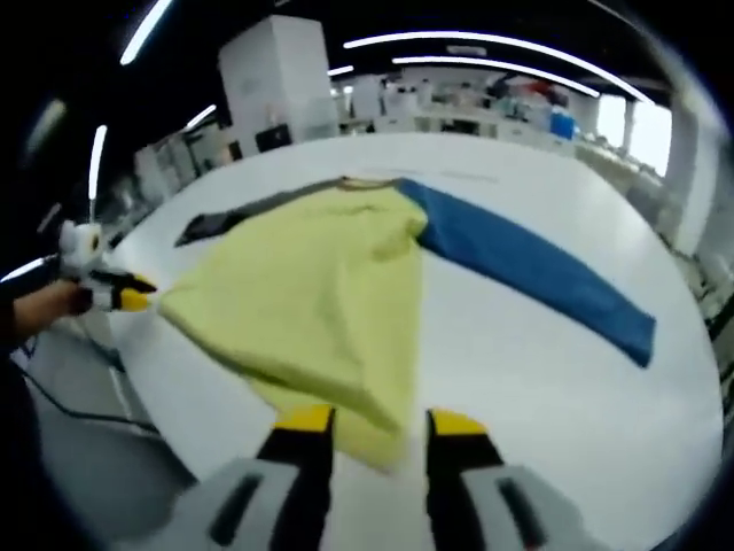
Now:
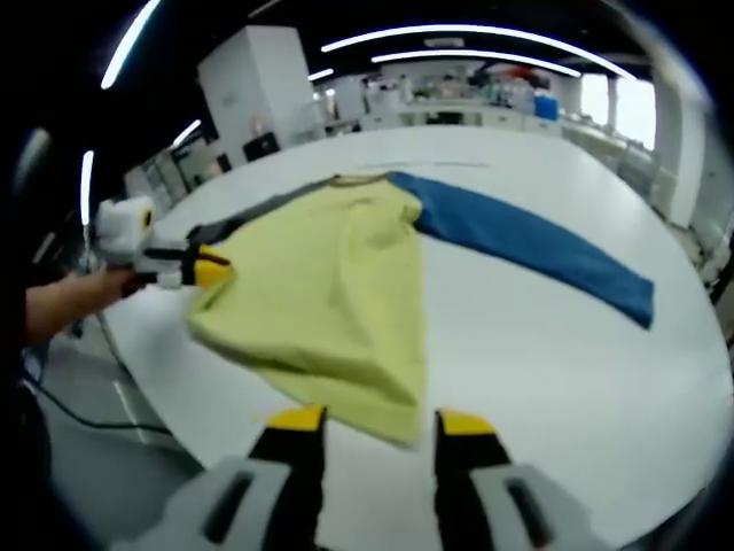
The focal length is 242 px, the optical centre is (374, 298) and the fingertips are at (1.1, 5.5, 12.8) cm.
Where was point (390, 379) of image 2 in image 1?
[375, 402]
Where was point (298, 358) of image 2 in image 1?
[284, 371]
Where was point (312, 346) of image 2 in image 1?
[298, 359]
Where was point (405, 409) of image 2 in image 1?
[386, 434]
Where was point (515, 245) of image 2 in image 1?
[518, 269]
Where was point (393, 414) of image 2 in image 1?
[375, 439]
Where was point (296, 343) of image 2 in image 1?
[282, 355]
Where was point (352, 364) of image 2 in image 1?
[337, 383]
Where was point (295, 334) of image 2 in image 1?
[281, 345]
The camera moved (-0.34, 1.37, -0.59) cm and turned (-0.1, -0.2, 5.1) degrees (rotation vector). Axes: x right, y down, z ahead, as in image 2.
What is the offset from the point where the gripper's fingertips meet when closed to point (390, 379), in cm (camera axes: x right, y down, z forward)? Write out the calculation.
Match in image 1: (375, 402)
Lens distortion: too large to triangulate
Depth ≈ 14.8 cm
Right of the camera ≈ 1.0 cm
Down from the camera ≈ 5.2 cm
Offset = (right, down, depth) - fingertips = (1.0, 5.2, 14.8) - (1.1, 5.5, 12.8) = (-0.1, -0.3, 2.0) cm
Between the fingers? no
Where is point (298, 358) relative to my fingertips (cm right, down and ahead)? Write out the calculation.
Match in image 1: (284, 371)
Lens distortion: too large to triangulate
Depth ≈ 16.7 cm
Right of the camera ≈ -5.6 cm
Down from the camera ≈ 4.4 cm
Offset = (right, down, depth) - fingertips = (-5.6, 4.4, 16.7) - (1.1, 5.5, 12.8) = (-6.7, -1.1, 3.9) cm
Between the fingers? no
